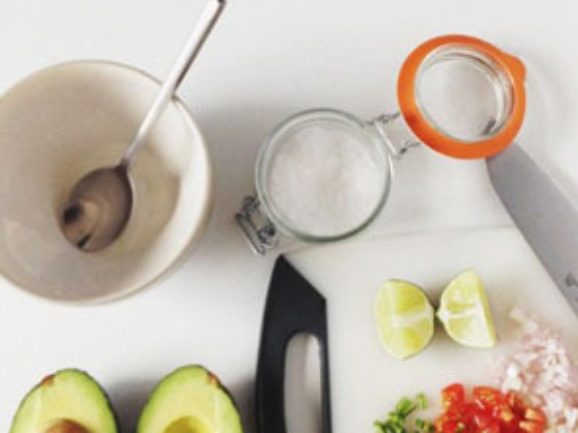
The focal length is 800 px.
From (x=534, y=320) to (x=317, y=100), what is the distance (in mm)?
279

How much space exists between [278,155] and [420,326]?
0.19 m

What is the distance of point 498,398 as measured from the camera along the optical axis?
2.18 feet

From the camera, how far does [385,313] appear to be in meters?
0.70

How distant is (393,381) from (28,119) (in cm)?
37

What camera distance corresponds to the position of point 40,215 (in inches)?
25.9

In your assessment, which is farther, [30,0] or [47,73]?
[30,0]

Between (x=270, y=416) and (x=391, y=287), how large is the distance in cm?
15

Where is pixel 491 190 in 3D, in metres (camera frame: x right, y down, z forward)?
(0.18, -0.02, 0.72)

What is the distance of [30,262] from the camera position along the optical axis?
2.08 ft

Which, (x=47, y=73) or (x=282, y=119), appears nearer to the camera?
(x=47, y=73)

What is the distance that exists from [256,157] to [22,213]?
200 mm

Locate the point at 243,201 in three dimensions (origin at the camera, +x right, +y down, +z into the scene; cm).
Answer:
(-4, -1, 73)

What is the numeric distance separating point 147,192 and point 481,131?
0.30 metres

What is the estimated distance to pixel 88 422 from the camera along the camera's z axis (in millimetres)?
653

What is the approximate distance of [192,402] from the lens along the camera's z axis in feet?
2.17

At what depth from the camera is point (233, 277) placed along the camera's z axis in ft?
2.38

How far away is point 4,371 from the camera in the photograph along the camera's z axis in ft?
2.39

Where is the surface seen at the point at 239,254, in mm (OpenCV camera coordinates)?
(-44, 34, 727)

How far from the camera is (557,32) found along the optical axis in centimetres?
73
